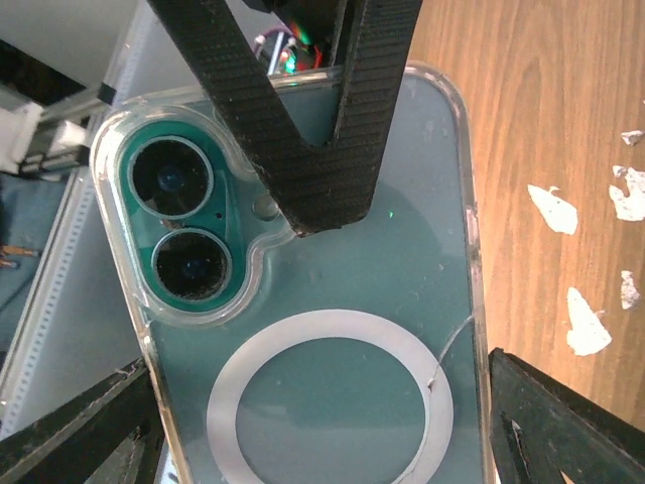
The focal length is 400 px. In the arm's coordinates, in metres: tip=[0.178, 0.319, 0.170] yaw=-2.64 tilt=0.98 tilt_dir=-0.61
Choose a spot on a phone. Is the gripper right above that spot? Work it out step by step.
Phone: pixel (292, 348)
Spot straight below the gripper: (326, 379)
Gap right in the picture ≈ 0.002 m
Gap up in the picture ≈ 0.006 m
Picture right, in the arm's axes = (cos(yaw), sin(yaw)) = (cos(-2.64), sin(-2.64)) = (-0.877, -0.481)
Picture up, in the arm's axes = (-sin(yaw), cos(yaw)) = (0.481, -0.877)
Move = gap right × picture right + gap up × picture up = 0.002 × (-0.877, -0.481) + 0.006 × (0.481, -0.877) = (0.001, -0.006) m
Goal = tip + move = (0.178, 0.319) + (0.001, -0.006) = (0.179, 0.313) m
Distance to move = √(0.001² + (-0.006)²) = 0.006 m
Lined up (within 0.02 m)? 0.006 < 0.02, so yes
